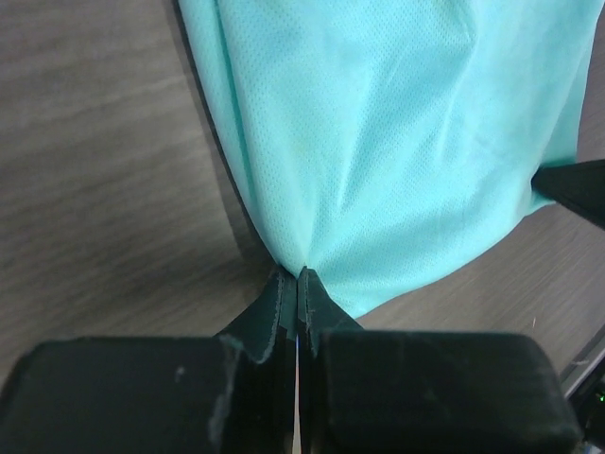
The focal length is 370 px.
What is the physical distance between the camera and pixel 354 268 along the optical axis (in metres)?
0.160

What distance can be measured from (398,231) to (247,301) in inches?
2.91

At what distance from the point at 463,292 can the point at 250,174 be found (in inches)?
6.59

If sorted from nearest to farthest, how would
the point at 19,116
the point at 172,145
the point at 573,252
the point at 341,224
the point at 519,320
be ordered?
the point at 19,116 → the point at 172,145 → the point at 341,224 → the point at 519,320 → the point at 573,252

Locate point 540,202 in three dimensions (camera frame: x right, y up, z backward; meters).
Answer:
(0.150, 0.017, -0.233)

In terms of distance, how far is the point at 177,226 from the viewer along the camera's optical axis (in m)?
0.126

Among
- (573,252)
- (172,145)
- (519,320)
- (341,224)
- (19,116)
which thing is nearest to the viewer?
(19,116)

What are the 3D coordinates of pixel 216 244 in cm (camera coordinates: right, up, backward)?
(-3.2, -0.6, -13.5)

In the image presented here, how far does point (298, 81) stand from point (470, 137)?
0.324ft

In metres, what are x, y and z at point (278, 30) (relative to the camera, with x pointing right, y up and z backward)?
(-0.008, 0.064, -0.119)

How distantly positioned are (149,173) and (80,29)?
42 millimetres

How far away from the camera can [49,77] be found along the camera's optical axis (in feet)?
0.322

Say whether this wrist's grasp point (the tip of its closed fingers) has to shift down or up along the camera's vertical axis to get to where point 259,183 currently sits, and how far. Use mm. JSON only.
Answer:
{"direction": "up", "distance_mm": 34}

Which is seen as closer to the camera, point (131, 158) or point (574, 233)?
point (131, 158)

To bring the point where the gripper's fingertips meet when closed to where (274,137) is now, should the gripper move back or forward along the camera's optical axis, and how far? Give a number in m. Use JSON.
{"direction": "back", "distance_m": 0.023}

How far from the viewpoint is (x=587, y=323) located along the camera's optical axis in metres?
0.368

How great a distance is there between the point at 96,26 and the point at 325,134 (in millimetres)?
78

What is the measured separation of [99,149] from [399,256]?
12.5 cm

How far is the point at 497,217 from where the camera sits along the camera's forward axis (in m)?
0.201

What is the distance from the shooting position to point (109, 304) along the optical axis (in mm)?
119

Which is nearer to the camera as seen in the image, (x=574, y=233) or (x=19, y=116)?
(x=19, y=116)

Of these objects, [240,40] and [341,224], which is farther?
[341,224]

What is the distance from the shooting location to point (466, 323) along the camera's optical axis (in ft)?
0.793

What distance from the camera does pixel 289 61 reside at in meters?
0.124

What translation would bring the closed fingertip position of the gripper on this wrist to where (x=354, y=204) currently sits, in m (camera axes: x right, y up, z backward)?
(0.024, 0.028, -0.003)

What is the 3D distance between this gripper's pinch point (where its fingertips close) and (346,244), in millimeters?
26

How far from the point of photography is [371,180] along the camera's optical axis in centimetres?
15.3
